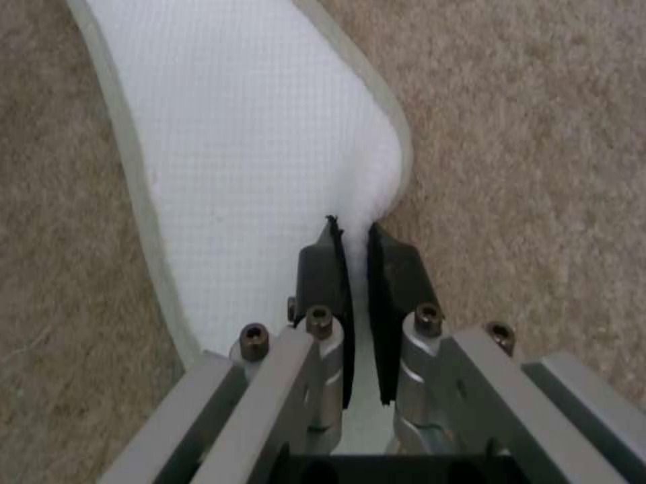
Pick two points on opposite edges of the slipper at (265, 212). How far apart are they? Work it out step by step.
True span ≈ 12.4 cm
Opposite edges: (143, 250), (410, 169)
Apparent span = √((410 − 143)² + (250 − 169)²) = 279 px
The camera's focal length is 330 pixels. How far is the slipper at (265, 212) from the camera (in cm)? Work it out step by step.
Depth = focal length × true span ÷ apparent span = 330 × 12.4 ÷ 279 = 14.7 cm
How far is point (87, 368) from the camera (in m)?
0.136
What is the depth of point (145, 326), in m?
0.140
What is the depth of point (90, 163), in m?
0.165
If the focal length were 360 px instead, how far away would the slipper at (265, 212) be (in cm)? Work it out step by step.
Depth = focal length × true span ÷ apparent span = 360 × 12.4 ÷ 279 = 16.0 cm
